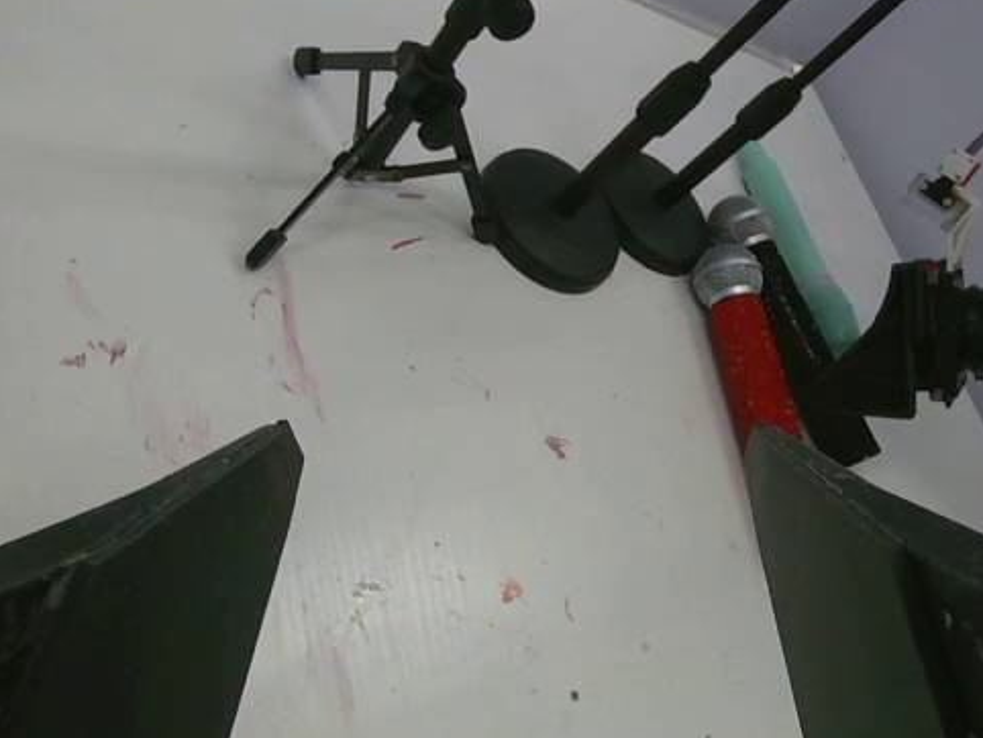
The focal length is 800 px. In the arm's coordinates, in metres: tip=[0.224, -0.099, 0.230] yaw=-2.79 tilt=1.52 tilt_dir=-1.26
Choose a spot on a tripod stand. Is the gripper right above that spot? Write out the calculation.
Tripod stand: at (429, 96)
Where the gripper would land: (198, 683)
Offset right in the image ≈ 0.019 m
Offset up in the image ≈ 0.255 m
Image right, in the arm's axes = (cos(yaw), sin(yaw)) = (cos(-2.79), sin(-2.79)) = (-0.939, -0.344)
Image up, in the arm's axes = (-sin(yaw), cos(yaw)) = (0.344, -0.939)
Move = offset right * image right + offset up * image up = 0.019 * (-0.939, -0.344) + 0.255 * (0.344, -0.939) = (0.070, -0.246) m
New position = tip + move = (0.224, -0.099) + (0.070, -0.246) = (0.294, -0.345) m
Length of the move = sqrt(0.070^2 + (-0.246)^2) = 0.256 m
Lined up (within 0.02 m)? 0.256 >= 0.02, so no
